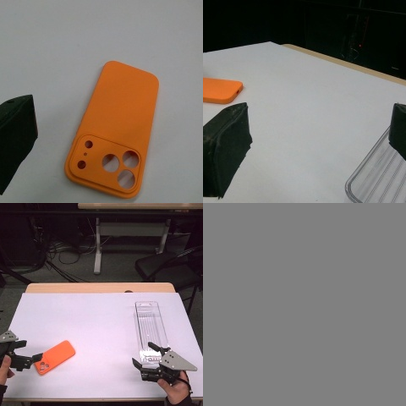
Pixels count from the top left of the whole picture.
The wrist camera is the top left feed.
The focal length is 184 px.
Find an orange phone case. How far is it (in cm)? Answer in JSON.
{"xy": [121, 114], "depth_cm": 20.2}
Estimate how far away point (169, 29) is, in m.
0.313
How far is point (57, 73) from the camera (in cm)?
22.6
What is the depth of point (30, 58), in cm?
22.9
